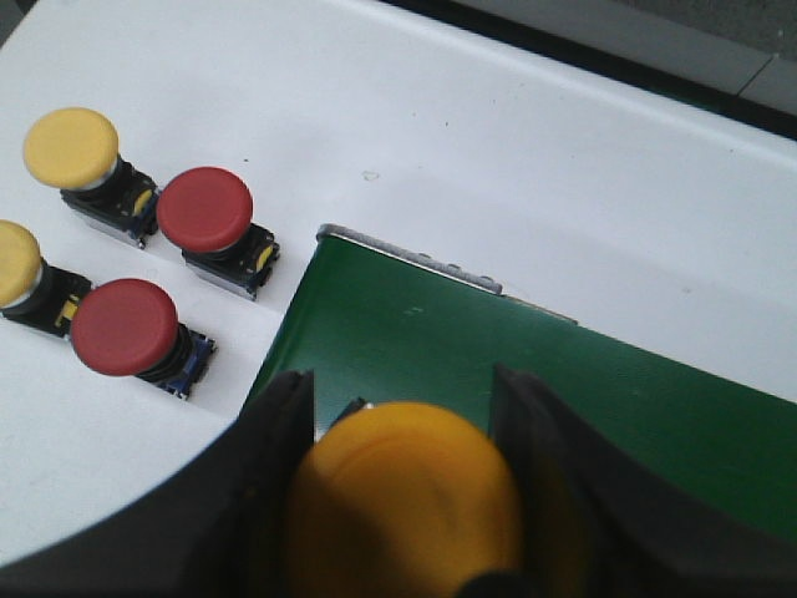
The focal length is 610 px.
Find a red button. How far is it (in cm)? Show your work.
Pixel: (206, 204)
Endpoints: (157, 209), (252, 209)
Size in pixels = 252 - 157 = 95 px
Physical size: about 3.7 cm
Distance from the camera = focal length * physical size / size in pixels = 610 * 3.7 / 95 = 23.8 cm
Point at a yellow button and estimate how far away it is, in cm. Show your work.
Pixel: (72, 142)
Endpoints: (24, 148), (117, 148)
Size in pixels = 117 - 24 = 93 px
Physical size: about 3.7 cm
Distance from the camera = focal length * physical size / size in pixels = 610 * 3.7 / 93 = 24.3 cm
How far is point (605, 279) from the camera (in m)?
0.33
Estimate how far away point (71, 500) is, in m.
0.28
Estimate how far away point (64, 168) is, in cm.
25.2
